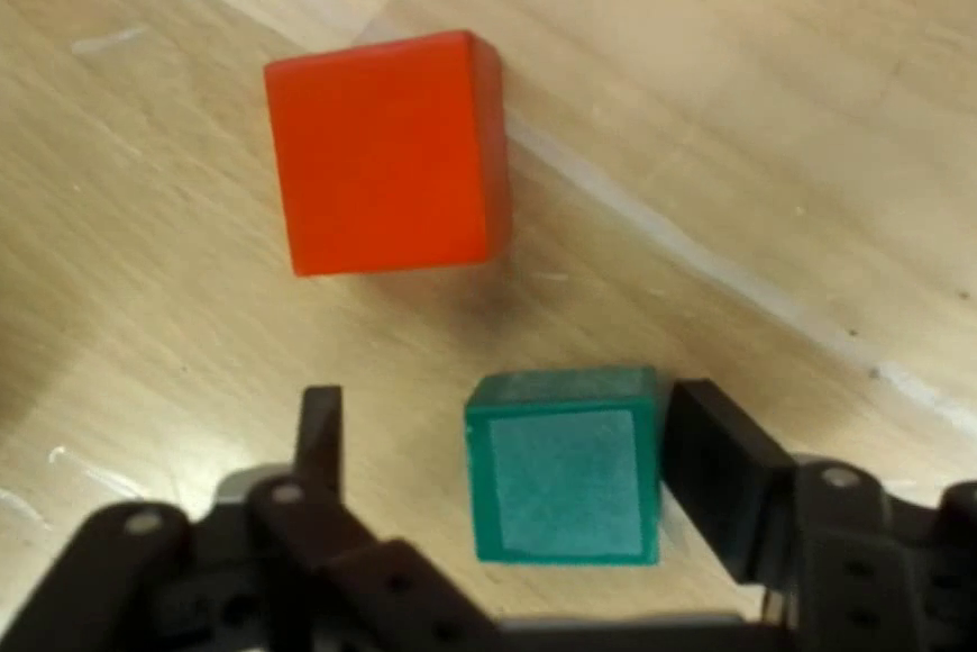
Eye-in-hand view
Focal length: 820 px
- Not the length, the width: how wide is the pale-topped green block at (565, 483)?
- Approx. 3.6cm
- Depth of the red-orange block at (390, 157) from the viewer?
- Approx. 15.2cm
